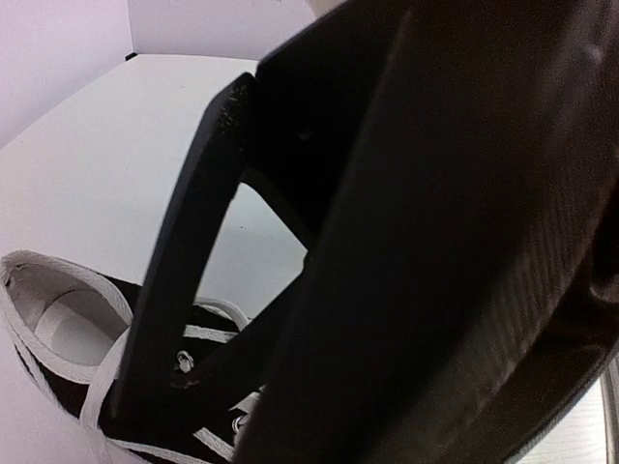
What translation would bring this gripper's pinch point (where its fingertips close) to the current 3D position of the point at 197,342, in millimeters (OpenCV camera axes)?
(-40, -7, 27)

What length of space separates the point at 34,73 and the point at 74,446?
0.507 metres

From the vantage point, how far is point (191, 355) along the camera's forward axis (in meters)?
0.117

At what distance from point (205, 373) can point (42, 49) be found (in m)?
0.564

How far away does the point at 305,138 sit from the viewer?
7.7 centimetres

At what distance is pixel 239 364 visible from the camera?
0.227ft

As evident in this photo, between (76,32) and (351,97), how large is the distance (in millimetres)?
605

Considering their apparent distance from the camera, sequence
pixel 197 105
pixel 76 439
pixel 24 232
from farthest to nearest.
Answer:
pixel 197 105
pixel 24 232
pixel 76 439

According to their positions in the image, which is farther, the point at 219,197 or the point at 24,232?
the point at 24,232

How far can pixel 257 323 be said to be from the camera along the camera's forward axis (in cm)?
7.8

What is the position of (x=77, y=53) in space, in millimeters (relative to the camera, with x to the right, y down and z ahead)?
(-386, -300, 428)

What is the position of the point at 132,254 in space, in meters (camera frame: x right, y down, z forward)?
(-0.125, 0.021, 0.226)

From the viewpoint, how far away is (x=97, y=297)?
6.05 inches

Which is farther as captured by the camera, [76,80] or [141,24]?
[141,24]

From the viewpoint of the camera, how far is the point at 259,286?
0.217m

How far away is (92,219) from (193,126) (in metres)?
0.164

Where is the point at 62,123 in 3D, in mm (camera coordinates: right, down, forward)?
(-332, -144, 362)

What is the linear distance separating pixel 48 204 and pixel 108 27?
17.28 inches

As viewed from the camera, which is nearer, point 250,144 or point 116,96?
point 250,144

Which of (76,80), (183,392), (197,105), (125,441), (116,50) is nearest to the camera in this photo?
(183,392)

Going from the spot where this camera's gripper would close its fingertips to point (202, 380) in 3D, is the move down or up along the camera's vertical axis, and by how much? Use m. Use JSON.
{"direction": "up", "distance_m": 0.020}

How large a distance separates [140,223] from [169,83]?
0.298m

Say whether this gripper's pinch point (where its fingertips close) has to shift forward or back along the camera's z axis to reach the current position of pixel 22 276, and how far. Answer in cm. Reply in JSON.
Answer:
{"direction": "forward", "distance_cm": 2.6}

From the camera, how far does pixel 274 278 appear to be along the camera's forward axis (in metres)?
0.223

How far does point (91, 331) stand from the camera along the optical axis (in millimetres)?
148

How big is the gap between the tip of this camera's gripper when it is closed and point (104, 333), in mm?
118

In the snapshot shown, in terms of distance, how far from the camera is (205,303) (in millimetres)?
140
